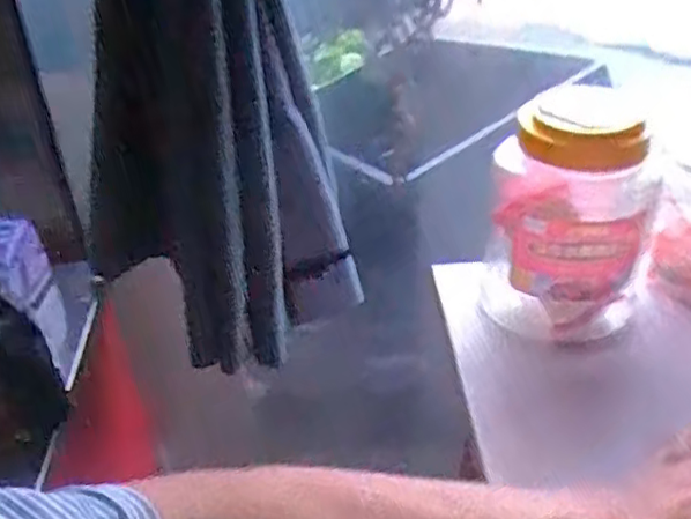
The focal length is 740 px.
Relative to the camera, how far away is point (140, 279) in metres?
0.69

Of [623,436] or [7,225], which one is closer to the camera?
[623,436]

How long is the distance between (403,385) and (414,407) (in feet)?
0.16

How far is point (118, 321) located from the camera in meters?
0.75

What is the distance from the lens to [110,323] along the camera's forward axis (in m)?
0.77

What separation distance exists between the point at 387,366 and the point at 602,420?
2.611ft

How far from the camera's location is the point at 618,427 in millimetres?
557

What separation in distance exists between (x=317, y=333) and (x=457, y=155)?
38.2 cm

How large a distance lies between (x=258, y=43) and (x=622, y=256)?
29.6 cm

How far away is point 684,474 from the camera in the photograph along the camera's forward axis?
1.264 ft

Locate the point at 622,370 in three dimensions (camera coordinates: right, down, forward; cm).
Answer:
(20.7, 8.3, 55.5)

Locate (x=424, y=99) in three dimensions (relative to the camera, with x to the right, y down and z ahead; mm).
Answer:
(109, -219, 1020)

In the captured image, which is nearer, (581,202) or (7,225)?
(581,202)

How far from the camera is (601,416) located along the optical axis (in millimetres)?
556

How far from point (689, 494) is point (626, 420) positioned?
0.604 feet

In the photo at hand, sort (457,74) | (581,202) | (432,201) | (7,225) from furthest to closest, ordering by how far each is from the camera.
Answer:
(432,201), (457,74), (7,225), (581,202)

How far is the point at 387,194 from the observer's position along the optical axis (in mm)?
1050

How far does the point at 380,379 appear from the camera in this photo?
1340 millimetres

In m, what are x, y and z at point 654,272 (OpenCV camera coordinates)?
(0.246, 0.010, 0.589)

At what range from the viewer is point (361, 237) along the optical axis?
1072 mm

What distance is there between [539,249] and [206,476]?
0.935 ft

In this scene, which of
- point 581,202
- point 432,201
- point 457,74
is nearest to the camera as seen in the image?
point 581,202

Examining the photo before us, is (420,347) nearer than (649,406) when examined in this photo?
No
